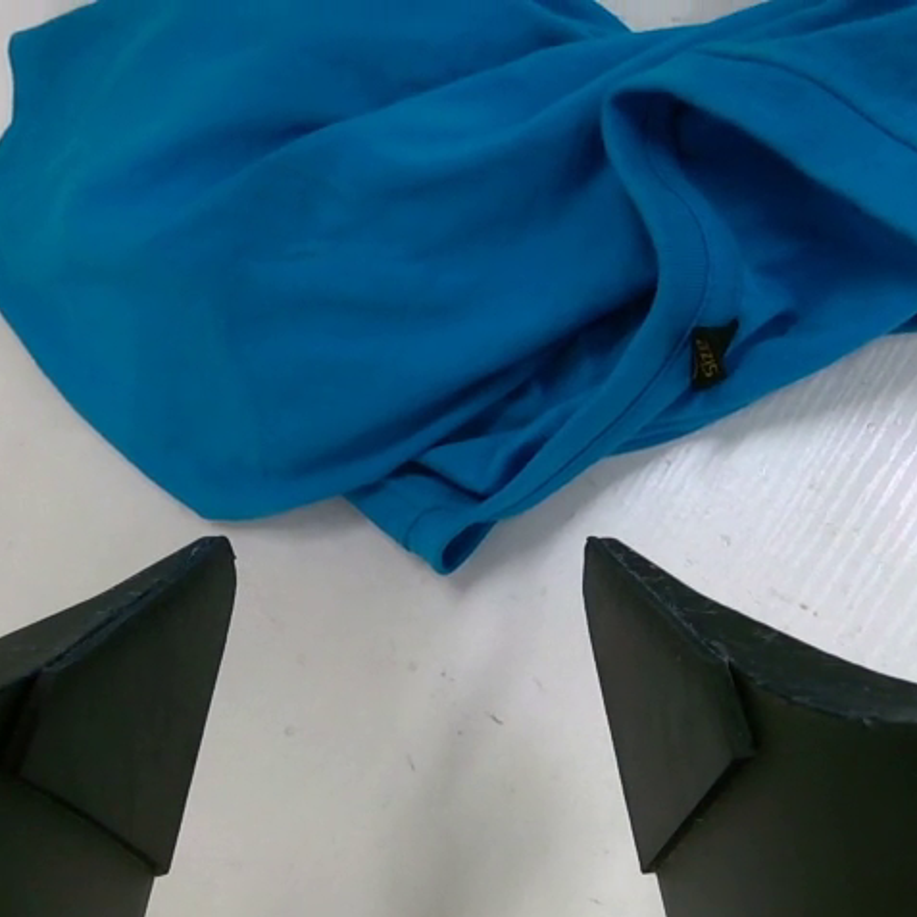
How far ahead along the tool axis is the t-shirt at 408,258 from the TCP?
about 103 mm
